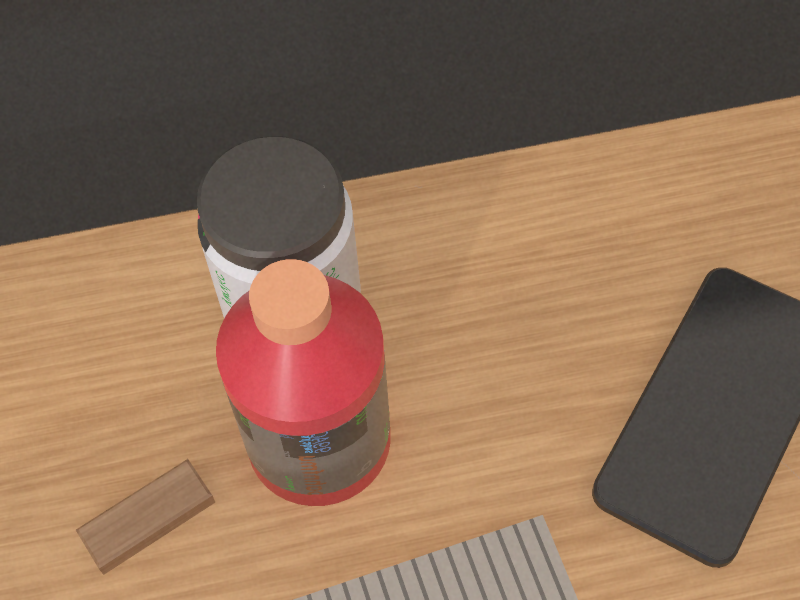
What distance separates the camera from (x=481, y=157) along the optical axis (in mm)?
662

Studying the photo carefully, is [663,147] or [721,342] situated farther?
[663,147]

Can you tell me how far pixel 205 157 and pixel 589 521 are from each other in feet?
1.19

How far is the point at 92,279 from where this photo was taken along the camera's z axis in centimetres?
63.1

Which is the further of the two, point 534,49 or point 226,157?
point 534,49

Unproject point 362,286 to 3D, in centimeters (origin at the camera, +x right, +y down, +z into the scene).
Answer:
(-1.9, -0.7, 62.5)

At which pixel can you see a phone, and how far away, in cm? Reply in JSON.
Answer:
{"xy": [710, 421], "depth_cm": 57.6}

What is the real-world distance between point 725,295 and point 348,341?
0.22 metres

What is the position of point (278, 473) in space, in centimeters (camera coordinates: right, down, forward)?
(-5.3, 7.5, 54.1)

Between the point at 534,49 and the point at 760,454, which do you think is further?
the point at 534,49

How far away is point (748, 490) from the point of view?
1.833 ft

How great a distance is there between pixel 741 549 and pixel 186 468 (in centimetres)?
25.1

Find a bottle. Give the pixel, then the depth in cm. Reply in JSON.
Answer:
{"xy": [307, 383], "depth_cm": 48.0}

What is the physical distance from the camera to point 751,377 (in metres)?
0.59

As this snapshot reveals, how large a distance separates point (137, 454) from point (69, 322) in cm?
8.2

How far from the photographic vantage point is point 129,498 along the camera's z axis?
22.06 inches

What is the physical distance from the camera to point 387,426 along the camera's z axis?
0.56 m

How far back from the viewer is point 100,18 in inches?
26.30

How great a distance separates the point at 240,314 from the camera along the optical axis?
19.48 inches
